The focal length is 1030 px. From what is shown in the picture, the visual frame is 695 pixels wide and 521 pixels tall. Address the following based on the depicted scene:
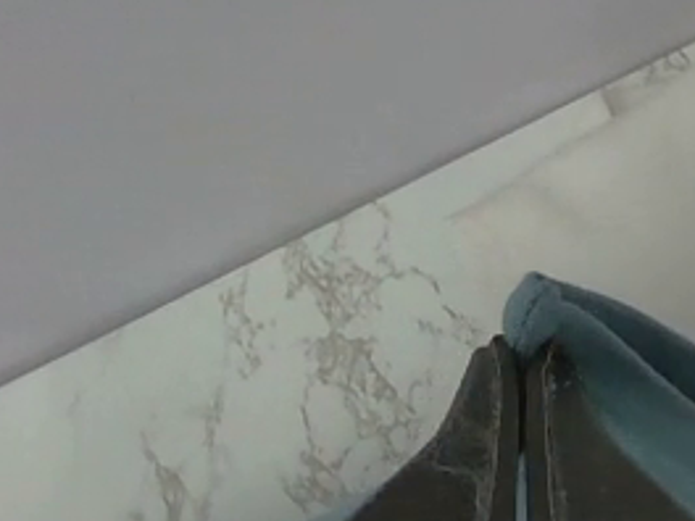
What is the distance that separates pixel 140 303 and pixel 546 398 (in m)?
0.377

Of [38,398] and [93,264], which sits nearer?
[93,264]

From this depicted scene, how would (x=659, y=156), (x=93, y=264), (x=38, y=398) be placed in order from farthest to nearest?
1. (x=38, y=398)
2. (x=93, y=264)
3. (x=659, y=156)

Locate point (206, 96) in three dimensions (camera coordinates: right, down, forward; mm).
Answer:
(-44, -53, 343)

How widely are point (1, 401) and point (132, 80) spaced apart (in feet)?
0.848

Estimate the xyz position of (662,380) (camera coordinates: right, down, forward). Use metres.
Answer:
(0.058, 0.022, 0.183)

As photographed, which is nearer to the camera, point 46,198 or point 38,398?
point 46,198

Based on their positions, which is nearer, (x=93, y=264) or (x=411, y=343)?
(x=411, y=343)

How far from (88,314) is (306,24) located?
8.63 inches

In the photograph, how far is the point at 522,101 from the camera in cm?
36.4

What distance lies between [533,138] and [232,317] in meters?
0.154

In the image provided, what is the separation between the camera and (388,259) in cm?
40.3

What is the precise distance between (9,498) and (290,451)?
17.1 centimetres

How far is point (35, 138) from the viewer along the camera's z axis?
1.168 ft

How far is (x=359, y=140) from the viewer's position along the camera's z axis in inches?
14.88

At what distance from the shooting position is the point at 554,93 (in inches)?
14.21

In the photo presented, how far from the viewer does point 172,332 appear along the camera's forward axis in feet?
1.545

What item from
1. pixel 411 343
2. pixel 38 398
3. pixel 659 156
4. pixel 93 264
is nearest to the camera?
pixel 659 156

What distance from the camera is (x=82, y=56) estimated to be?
31.9 cm

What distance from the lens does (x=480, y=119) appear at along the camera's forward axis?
37.2 cm

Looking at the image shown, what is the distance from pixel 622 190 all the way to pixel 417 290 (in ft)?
0.341

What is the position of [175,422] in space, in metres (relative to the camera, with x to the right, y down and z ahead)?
(-0.070, 0.068, 0.455)

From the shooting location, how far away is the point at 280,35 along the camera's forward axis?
318 mm
